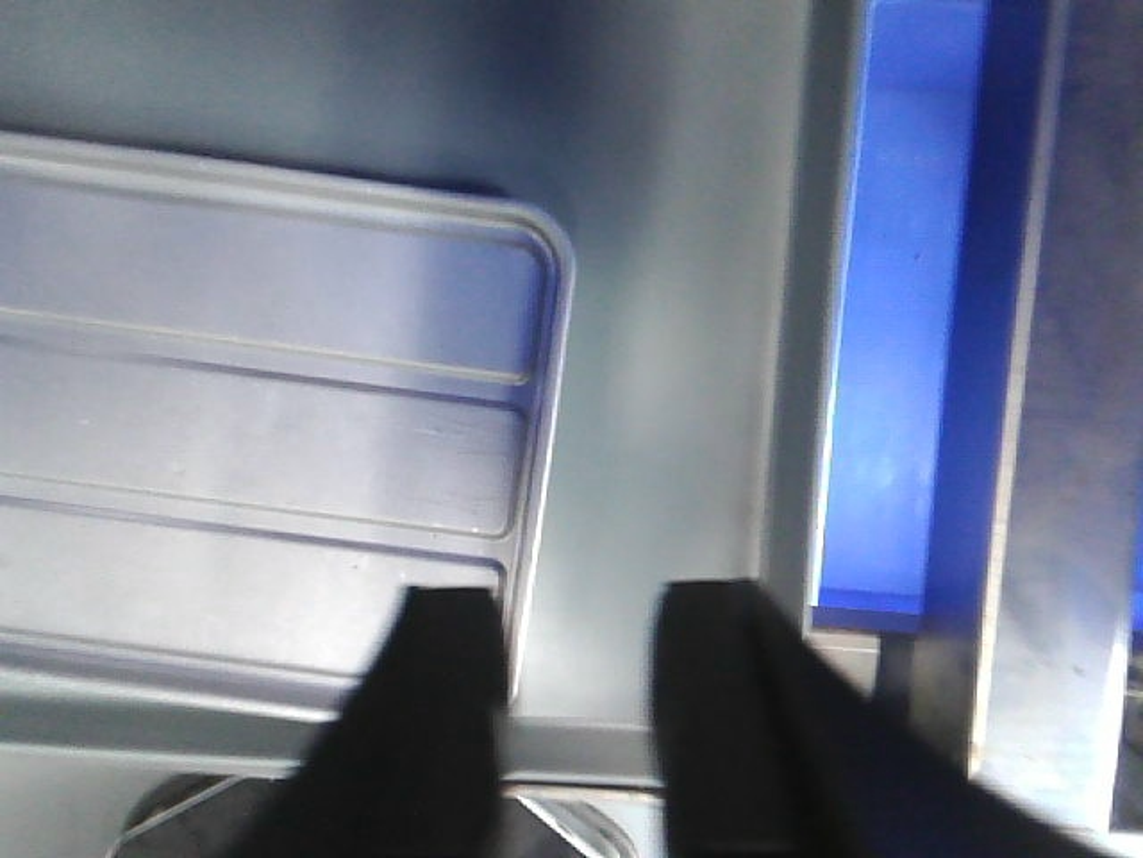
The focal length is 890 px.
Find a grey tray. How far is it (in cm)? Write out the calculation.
Location: (279, 383)
Edge pixels: (224, 692), (290, 173)
Size in pixels = √((290 − 224)² + (692 − 173)²) = 523 px
Real size ≈ 13.4 cm
Depth = focal length × real size / size in pixels = 890 × 13.4 / 523 = 22.8 cm
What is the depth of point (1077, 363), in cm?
21.7
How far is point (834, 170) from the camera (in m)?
0.231
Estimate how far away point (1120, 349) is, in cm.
21.9
